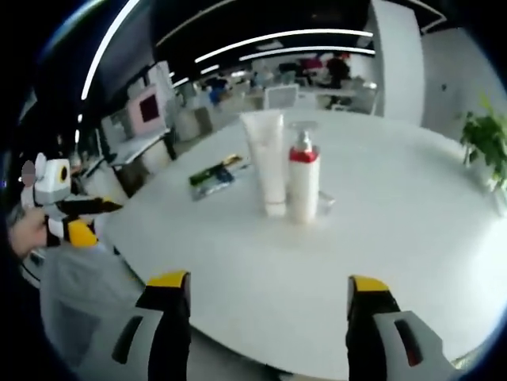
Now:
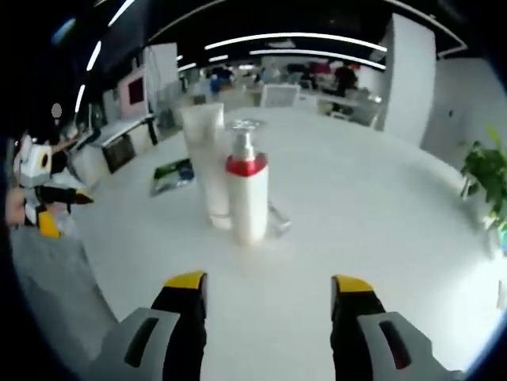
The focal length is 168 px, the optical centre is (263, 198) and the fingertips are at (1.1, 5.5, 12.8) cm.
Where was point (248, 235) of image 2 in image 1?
[305, 214]
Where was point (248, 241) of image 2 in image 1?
[305, 219]
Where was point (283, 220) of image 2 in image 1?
[328, 199]
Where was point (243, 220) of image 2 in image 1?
[302, 201]
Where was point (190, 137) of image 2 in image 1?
[255, 138]
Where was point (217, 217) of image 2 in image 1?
[273, 204]
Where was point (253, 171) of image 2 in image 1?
[311, 159]
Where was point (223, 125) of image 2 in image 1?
[283, 125]
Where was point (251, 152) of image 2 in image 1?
[309, 144]
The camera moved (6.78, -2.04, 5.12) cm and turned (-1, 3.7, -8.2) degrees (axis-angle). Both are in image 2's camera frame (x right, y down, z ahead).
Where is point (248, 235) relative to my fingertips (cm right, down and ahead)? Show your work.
In image 1: (305, 214)
Lens distortion: small
Without the rotation = (305, 214) rotated by (1, -3.7, 8.2) degrees = (291, 216)
Parallax in x = 291 − 248 = 43 px
Pixels from centre = 291 − 263 = 28 px
Depth = (focal length × move right − pixels from centre × move ahead) / parallax = (168 × 6.78 − 28 × 5.12) / 43 = (1139.04 − 143.36) / 43 = 995.68 / 43 = 23.2 cm
Right of the camera ≈ -2.2 cm
Down from the camera ≈ 5.2 cm
Offset = (right, down, depth) − fingertips = (-2.2, 5.2, 23.2) − (1.1, 5.5, 12.8) = (-3.3, -0.3, 10.4) cm
Between the fingers? no
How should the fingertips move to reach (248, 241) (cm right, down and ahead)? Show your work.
In image 1: (305, 219)
Lens distortion: small
Without the rotation = (305, 219) rotated by (1, -3.7, 8.2) degrees = (290, 221)
Parallax in x = 290 − 248 = 42 px
Pixels from centre = 290 − 263 = 27 px
Depth = (focal length × move right − pixels from centre × move ahead) / parallax = (168 × 6.78 − 27 × 5.12) / 42 = (1139.04 − 138.24) / 42 = 1000.8 / 42 = 23.8 cm
Right of the camera ≈ -2.2 cm
Down from the camera ≈ 6.3 cm
Offset = (right, down, depth) − fingertips = (-2.2, 6.3, 23.8) − (1.1, 5.5, 12.8) = (-3.3, 0.8, 11.0) cm
Between the fingers? no
